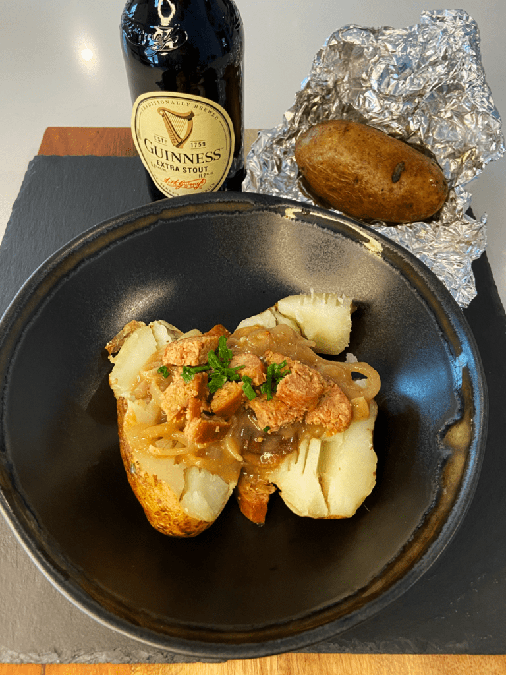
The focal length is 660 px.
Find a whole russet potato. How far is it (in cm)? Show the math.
Position in the image: (369, 172)
Edges: (296, 144), (443, 202)
Apparent span = sqrt((443 - 296)**2 + (202 - 144)**2) = 158 px
True span ~ 11.4 cm
Distance = focal length * true span / apparent span = 660 * 11.4 / 158 = 47.6 cm
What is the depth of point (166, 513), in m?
0.330
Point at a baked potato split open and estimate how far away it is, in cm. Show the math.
Position in the image: (246, 415)
Edges: (118, 425), (375, 405)
Apparent span = sqrt((375 - 118)**2 + (425 - 405)**2) = 258 px
True span ~ 13.5 cm
Distance = focal length * true span / apparent span = 660 * 13.5 / 258 = 34.5 cm
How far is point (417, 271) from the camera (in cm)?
37.6
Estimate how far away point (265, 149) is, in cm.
53.4
